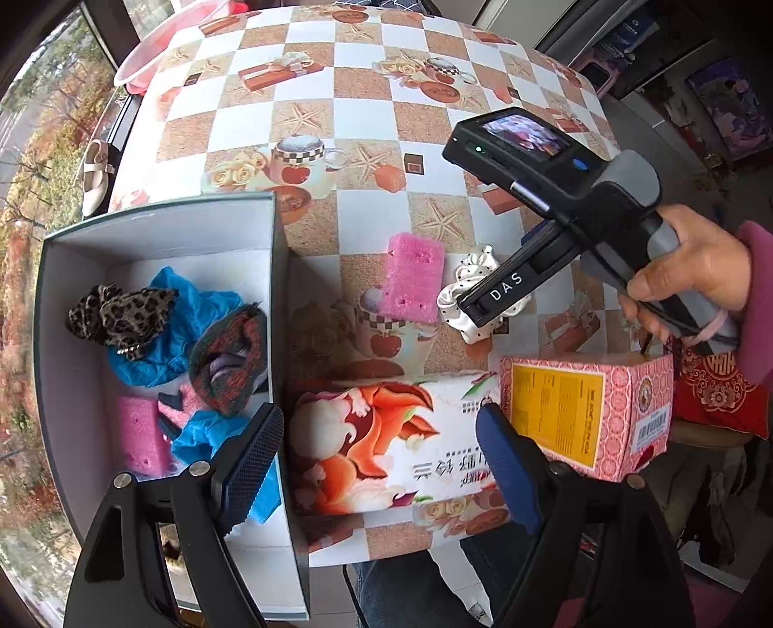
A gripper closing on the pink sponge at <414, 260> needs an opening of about 4.7 centimetres.
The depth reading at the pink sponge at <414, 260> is 23.6 centimetres.
